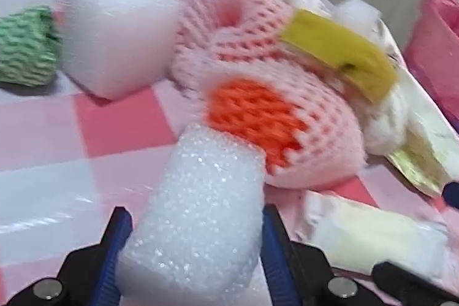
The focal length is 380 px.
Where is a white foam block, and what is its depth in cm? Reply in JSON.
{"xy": [121, 21], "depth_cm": 20.4}
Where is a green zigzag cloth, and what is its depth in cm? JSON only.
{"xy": [15, 48], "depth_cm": 21.2}
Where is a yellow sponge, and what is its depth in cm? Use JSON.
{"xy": [342, 54], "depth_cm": 18.3}
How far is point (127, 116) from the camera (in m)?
0.242
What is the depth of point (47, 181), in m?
0.195
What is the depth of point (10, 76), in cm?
22.2
